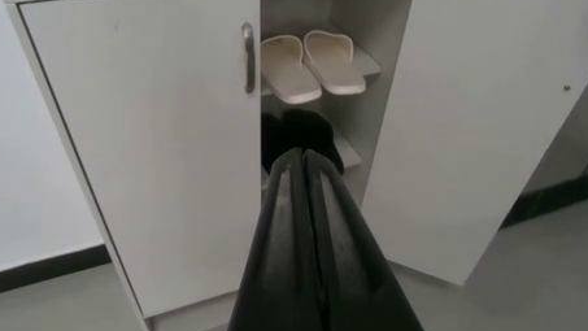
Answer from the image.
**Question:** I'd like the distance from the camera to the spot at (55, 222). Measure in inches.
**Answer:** The spot at (55, 222) sits about 37.1 in away.

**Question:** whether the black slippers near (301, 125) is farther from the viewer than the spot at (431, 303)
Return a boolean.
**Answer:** False

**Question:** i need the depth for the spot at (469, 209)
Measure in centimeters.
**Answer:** That's 80.0 cm.

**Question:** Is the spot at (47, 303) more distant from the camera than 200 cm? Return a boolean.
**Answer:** False

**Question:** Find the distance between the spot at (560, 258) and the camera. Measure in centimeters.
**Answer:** 120.6 cm, roughly.

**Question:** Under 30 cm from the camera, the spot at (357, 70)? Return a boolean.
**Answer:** False

